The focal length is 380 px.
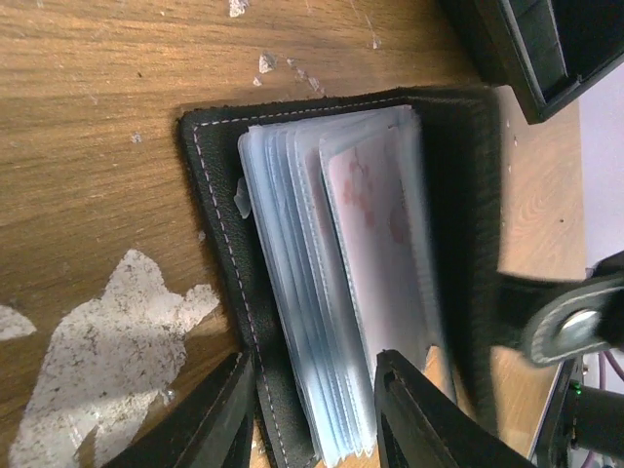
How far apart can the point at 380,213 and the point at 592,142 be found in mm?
603

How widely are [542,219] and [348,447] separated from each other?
0.327 meters

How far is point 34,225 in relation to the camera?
0.215ft

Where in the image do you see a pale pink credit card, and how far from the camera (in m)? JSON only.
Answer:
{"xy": [375, 223], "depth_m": 0.098}

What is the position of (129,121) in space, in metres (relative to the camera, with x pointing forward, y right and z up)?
(0.077, -0.037, 0.024)

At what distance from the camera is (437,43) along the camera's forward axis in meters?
0.183

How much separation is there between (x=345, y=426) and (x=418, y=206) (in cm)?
6.3

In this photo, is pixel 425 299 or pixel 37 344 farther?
pixel 425 299

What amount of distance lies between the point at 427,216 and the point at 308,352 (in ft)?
0.159

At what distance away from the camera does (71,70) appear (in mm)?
69

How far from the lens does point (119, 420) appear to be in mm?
76

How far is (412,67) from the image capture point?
0.165m

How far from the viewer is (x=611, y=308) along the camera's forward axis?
0.267 feet

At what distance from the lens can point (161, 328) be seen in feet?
0.270

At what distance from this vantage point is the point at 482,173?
3.29 inches

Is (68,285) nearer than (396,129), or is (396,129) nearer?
(68,285)

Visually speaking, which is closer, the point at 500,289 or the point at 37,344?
the point at 37,344

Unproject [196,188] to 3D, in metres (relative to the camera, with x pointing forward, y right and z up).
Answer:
(0.087, -0.026, 0.011)
